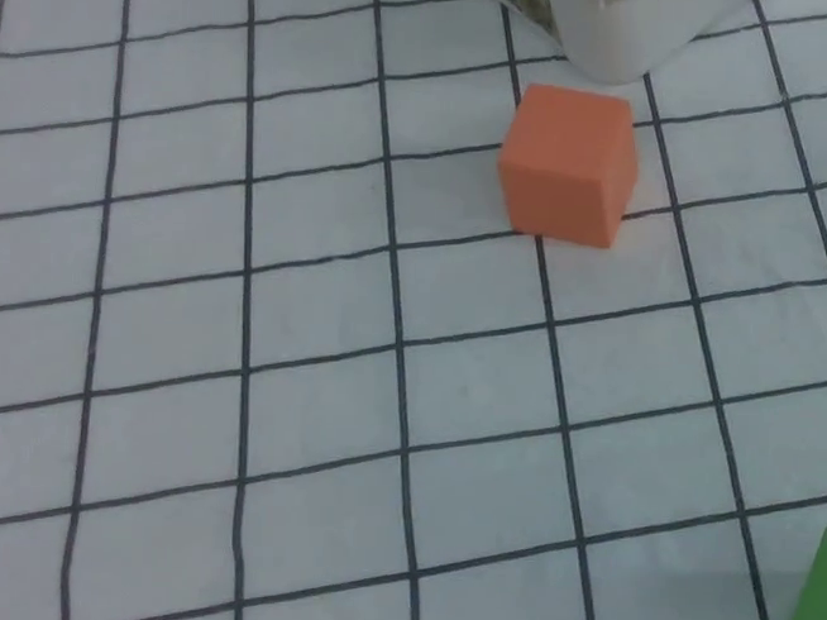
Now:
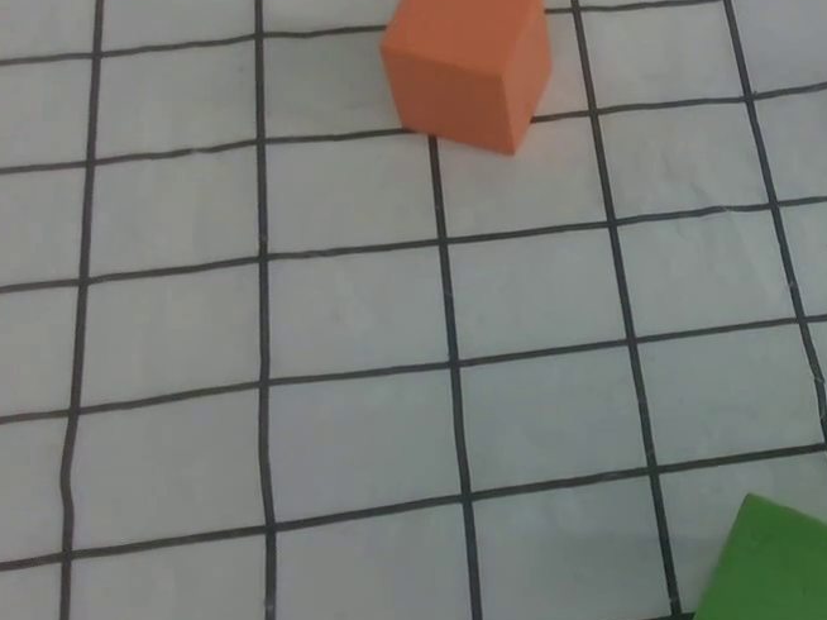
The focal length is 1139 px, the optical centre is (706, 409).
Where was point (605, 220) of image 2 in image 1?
[689, 299]
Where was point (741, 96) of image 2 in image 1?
[804, 187]
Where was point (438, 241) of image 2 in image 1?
[546, 324]
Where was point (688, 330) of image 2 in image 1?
[767, 391]
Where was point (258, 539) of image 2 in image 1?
[403, 584]
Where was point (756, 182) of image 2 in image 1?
[821, 260]
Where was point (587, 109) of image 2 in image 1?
[669, 205]
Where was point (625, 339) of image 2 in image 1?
[712, 401]
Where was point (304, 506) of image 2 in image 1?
[442, 554]
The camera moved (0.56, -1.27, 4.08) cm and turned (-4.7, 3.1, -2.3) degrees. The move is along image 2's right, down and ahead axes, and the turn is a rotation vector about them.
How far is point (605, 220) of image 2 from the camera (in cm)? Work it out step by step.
Same point in image 1: (689, 299)
Lens distortion: small
Without the rotation = (689, 299) rotated by (4.7, -3.1, 2.3) degrees = (633, 202)
Parallax in x = 633 - 605 = 28 px
Pixels from centre = 633 - 706 = -73 px
Depth = (focal length × move right - pixels from centre × move ahead) / parallax = (1139 × 0.56 - (-73) × 4.08) / 28 = (637.84 - (-297.84)) / 28 = 935.68 / 28 = 33.4 cm
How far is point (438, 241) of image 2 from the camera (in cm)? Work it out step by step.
Same point in image 1: (546, 324)
Lens distortion: small
Without the rotation = (546, 324) rotated by (4.7, -3.1, 2.3) degrees = (486, 220)
Parallax in x = 486 - 438 = 48 px
Pixels from centre = 486 - 706 = -220 px
Depth = (focal length × move right - pixels from centre × move ahead) / parallax = (1139 × 0.56 - (-220) × 4.08) / 48 = (637.84 - (-897.6)) / 48 = 1535.44 / 48 = 32.0 cm
